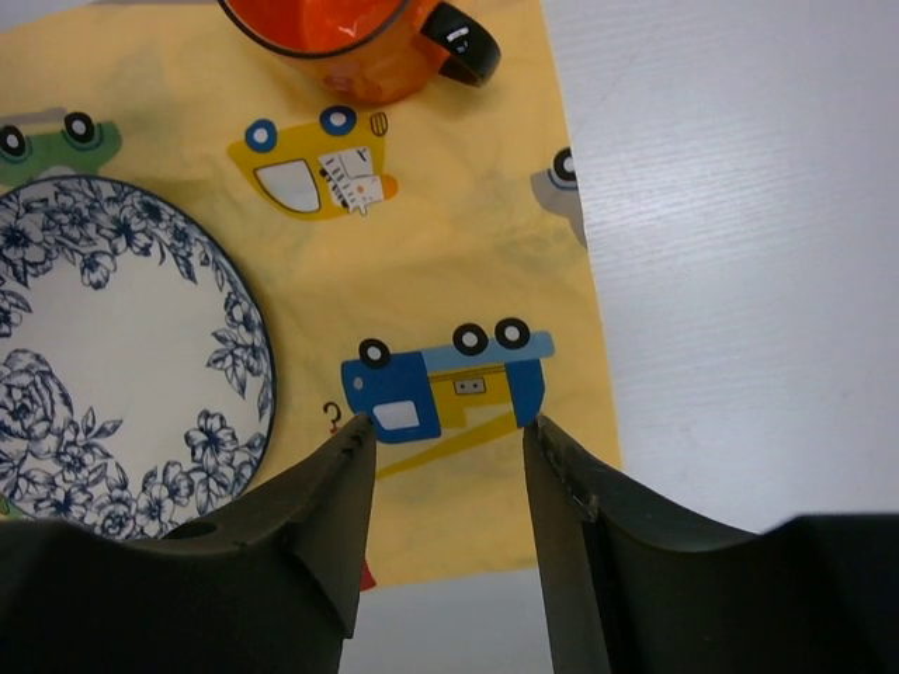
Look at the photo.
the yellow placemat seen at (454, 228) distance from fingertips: 16.3 centimetres.
